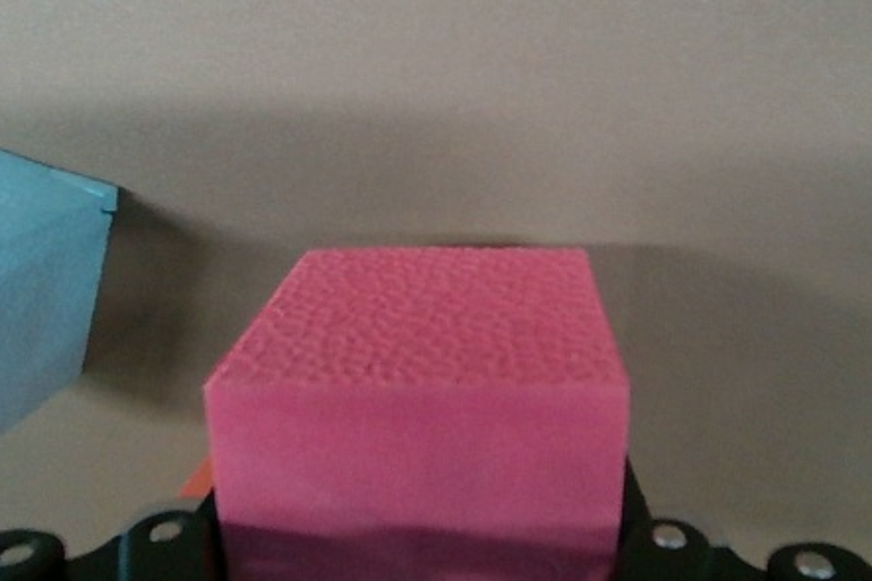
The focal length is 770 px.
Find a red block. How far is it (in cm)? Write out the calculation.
Pixel: (422, 404)
Opposite edges: (213, 453), (624, 453)
Apparent size = 624 - 213 = 411 px
Physical size ~ 6.1 cm
Distance = focal length * physical size / apparent size = 770 * 6.1 / 411 = 11.4 cm
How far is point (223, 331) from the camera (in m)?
0.212
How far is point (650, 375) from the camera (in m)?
0.208
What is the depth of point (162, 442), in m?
0.220
